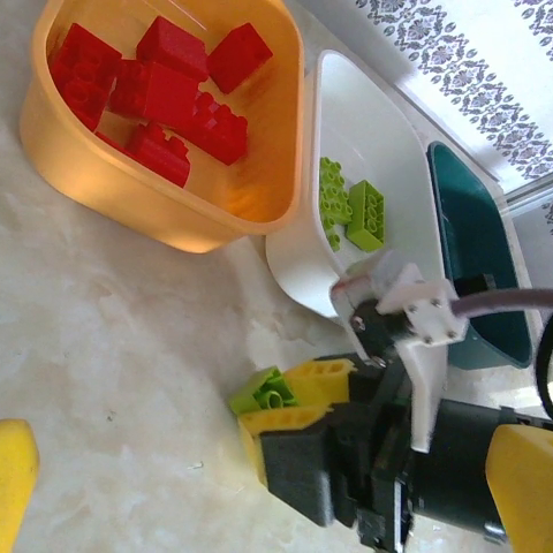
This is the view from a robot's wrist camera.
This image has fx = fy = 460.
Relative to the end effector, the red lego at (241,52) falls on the left.
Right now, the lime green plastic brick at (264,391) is 182 mm from the gripper tips.
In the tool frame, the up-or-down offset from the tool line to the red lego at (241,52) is 77 mm up.
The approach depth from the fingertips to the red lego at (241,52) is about 319 mm.
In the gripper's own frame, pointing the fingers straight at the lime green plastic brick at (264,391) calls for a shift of 2 mm right and 108 mm down.
